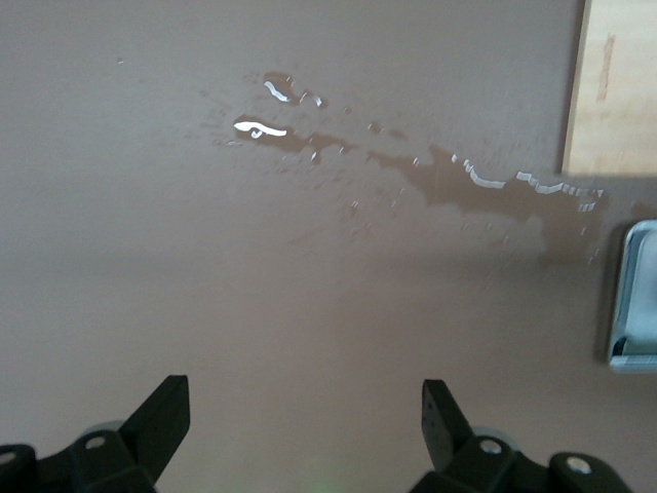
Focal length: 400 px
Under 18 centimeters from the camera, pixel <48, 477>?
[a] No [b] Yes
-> [b]
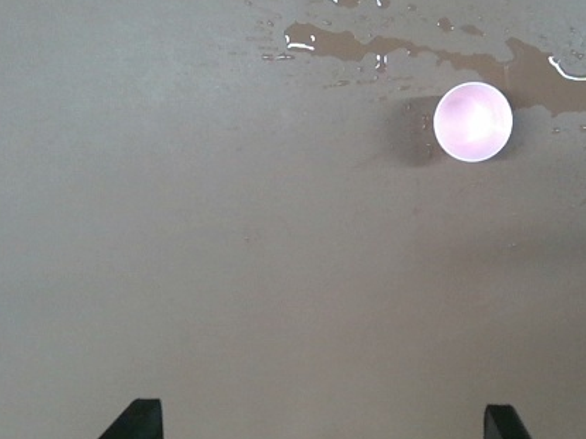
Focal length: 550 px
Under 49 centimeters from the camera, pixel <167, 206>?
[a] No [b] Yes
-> [a]
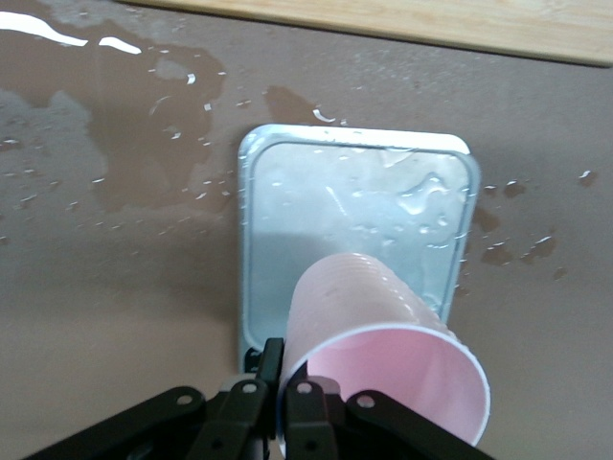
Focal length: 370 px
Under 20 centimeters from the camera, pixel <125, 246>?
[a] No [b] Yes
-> [a]
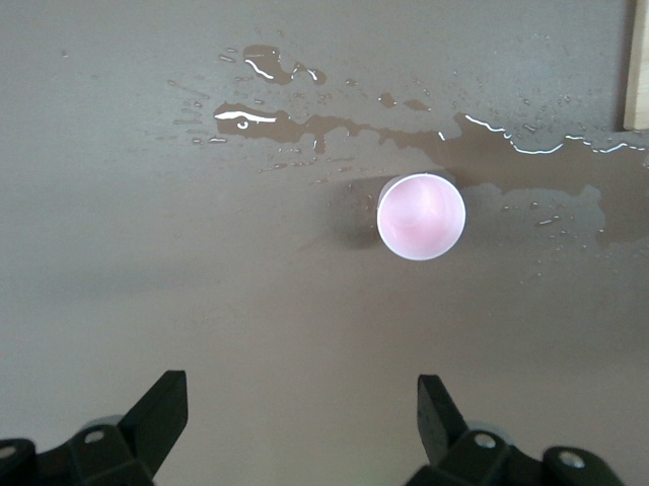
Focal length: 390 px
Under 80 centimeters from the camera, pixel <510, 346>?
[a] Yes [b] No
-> [a]
